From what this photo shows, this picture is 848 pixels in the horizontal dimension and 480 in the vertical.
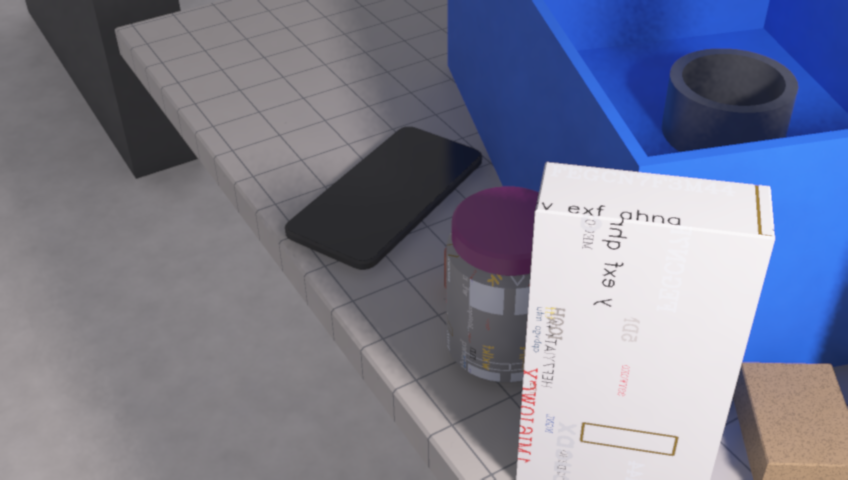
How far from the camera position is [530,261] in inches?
21.10

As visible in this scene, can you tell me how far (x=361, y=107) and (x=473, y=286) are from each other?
32.2 cm

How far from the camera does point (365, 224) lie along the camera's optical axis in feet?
2.300

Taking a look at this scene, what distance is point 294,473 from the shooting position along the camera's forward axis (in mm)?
1413

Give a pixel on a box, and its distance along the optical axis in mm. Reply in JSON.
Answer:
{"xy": [637, 321], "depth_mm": 451}

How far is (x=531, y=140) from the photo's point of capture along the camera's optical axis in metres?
0.651

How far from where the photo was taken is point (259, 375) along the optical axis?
1.556 metres

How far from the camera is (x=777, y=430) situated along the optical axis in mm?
531

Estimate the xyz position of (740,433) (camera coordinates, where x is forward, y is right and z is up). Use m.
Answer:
(0.566, 0.177, -0.108)

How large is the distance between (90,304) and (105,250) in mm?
140

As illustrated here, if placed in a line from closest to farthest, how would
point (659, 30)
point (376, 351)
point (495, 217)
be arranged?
point (495, 217), point (376, 351), point (659, 30)

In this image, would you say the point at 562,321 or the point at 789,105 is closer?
the point at 562,321

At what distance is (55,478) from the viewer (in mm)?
1412

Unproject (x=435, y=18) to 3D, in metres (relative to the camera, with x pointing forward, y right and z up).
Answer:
(0.951, 0.011, 0.208)

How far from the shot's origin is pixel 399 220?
70.4 cm

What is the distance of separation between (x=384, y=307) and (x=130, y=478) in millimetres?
901

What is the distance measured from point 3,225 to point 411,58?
48.40 inches
